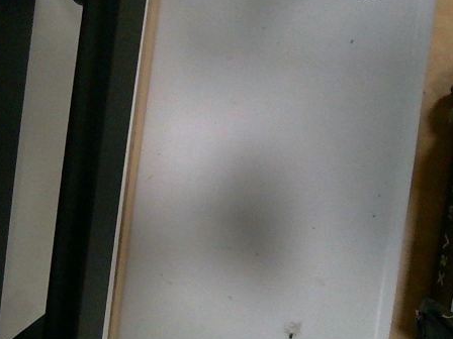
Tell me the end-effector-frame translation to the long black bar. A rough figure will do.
Left: 3 cm, up: 4 cm, back: 1 cm.
